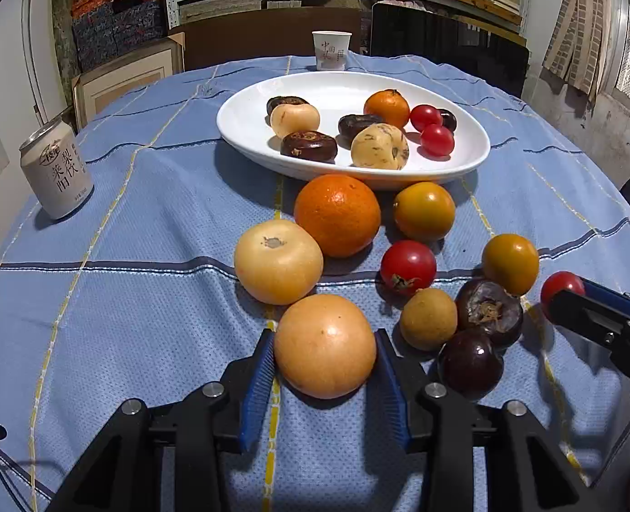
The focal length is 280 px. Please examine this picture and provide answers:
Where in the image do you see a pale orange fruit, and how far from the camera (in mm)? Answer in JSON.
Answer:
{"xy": [325, 346], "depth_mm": 97}

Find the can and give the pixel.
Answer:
(57, 171)

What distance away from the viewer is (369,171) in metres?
0.15

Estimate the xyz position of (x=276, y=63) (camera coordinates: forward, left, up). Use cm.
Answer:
(49.3, 8.5, 41.2)

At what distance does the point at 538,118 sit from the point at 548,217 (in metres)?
0.35

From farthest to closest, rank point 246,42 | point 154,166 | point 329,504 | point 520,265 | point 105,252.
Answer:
point 246,42 > point 154,166 > point 105,252 > point 520,265 > point 329,504

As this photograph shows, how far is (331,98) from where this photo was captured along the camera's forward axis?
0.30m

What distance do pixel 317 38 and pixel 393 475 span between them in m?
0.58

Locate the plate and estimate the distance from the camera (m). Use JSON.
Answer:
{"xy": [246, 119], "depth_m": 0.245}

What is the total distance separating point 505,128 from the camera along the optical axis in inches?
11.46

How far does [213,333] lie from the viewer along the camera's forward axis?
0.416 ft

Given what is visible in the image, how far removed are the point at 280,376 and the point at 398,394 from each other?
0.06 m

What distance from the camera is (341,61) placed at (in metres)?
0.43

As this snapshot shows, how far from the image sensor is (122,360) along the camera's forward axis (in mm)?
115

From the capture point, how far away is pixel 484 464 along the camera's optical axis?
0.08 meters

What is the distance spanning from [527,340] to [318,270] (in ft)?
0.42

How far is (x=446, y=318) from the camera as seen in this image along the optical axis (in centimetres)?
11.0

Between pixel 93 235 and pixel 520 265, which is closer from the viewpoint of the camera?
pixel 520 265

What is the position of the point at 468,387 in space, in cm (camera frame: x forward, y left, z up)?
(9.5, -6.4, -5.5)

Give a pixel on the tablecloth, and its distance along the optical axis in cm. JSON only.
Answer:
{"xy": [145, 223], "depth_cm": 18.0}

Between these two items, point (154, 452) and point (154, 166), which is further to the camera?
point (154, 166)
